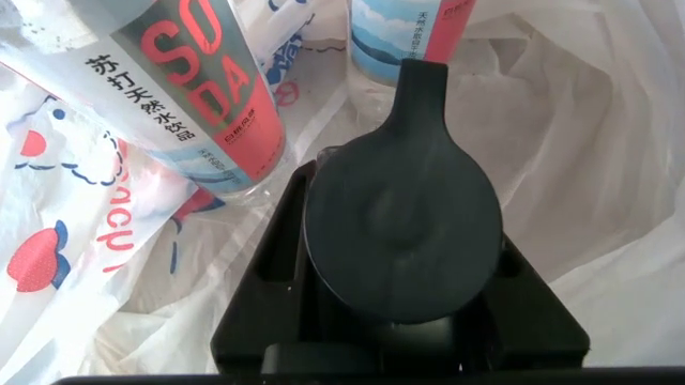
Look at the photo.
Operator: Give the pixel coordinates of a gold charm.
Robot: Gold charm not visible.
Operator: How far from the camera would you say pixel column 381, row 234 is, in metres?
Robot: 0.07 m.
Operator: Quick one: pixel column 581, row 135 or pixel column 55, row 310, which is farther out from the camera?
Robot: Pixel column 581, row 135.
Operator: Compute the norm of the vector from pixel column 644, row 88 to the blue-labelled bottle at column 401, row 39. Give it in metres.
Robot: 0.14 m.
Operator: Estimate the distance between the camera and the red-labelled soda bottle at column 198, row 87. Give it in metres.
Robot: 0.09 m.
